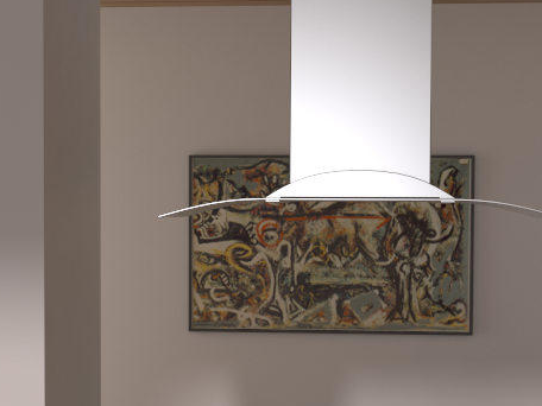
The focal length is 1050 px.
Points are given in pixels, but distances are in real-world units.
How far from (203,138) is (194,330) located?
87cm

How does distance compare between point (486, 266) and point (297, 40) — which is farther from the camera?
point (486, 266)

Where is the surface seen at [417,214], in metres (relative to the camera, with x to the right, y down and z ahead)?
(0.65, 0.05, 4.69)

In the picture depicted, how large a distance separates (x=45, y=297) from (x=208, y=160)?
9.65 feet

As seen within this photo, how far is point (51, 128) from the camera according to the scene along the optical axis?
1895 millimetres

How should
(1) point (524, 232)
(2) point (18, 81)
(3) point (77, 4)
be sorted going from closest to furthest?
(2) point (18, 81) < (3) point (77, 4) < (1) point (524, 232)

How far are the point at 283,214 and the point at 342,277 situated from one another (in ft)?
1.28

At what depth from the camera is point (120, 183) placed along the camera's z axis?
482 cm

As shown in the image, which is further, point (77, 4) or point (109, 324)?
point (109, 324)

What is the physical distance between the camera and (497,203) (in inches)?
72.1

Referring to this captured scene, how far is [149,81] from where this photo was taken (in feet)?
15.8

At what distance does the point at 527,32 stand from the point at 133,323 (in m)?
2.19

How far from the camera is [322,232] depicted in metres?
4.73

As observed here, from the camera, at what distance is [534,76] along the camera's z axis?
467 cm

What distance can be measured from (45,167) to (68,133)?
0.52ft

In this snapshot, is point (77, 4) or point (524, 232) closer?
point (77, 4)

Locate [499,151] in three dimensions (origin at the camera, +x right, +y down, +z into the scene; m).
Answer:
(1.01, -0.23, 4.68)

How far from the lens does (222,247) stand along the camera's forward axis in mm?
4764

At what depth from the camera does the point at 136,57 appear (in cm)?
482

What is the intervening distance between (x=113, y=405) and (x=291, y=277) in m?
1.02

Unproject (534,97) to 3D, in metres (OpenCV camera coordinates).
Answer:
(1.16, -0.46, 4.66)

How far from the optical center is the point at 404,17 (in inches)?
73.6

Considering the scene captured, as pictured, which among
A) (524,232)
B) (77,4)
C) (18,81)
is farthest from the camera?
(524,232)
